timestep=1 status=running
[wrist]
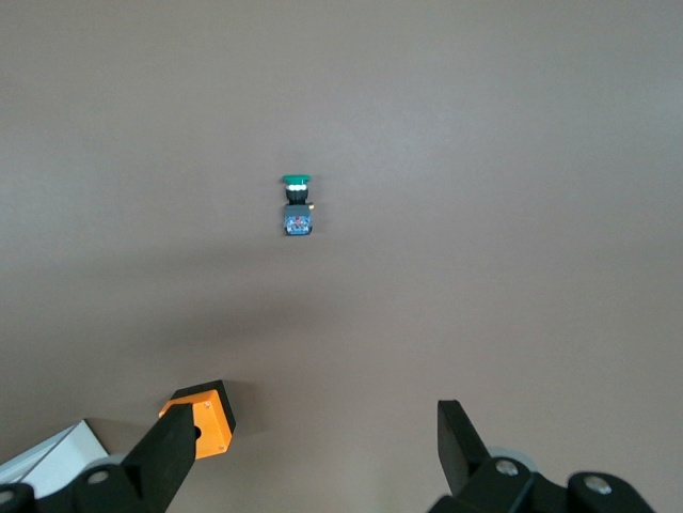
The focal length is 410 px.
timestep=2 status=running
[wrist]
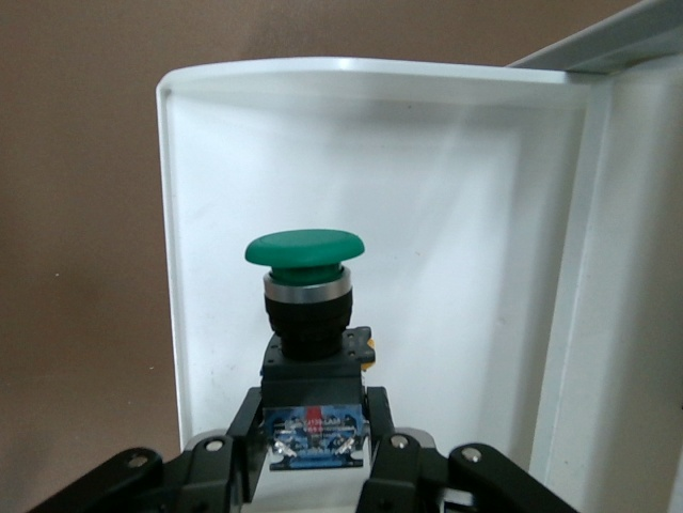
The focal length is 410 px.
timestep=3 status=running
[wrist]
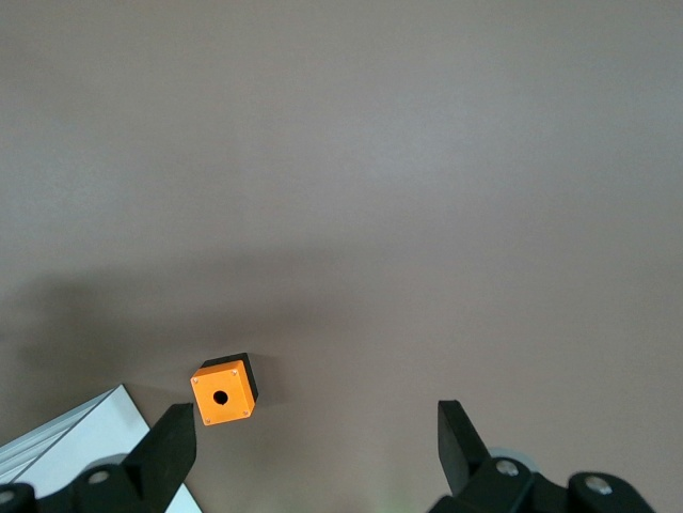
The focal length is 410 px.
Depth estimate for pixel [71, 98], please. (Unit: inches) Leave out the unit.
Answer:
23.4
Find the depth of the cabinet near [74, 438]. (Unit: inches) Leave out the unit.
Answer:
20.9
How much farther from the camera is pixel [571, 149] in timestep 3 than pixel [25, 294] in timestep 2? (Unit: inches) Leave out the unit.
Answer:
12.0
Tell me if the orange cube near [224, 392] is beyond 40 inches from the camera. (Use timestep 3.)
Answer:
No.
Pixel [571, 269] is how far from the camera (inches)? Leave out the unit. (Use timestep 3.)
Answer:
24.8
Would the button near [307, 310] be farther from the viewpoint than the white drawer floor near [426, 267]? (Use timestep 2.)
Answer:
No.
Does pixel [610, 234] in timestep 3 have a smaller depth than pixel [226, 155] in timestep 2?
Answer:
No.
